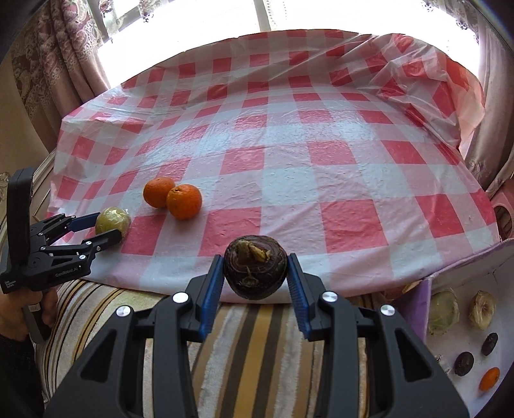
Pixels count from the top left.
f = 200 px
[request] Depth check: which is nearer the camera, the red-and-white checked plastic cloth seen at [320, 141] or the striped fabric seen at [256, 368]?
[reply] I'd say the striped fabric.
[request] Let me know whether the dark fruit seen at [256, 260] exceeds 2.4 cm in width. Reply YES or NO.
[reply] YES.
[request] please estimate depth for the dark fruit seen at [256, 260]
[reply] I'd say 10.5 cm.
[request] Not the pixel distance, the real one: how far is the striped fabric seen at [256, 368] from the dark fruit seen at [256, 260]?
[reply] About 7.4 cm apart.
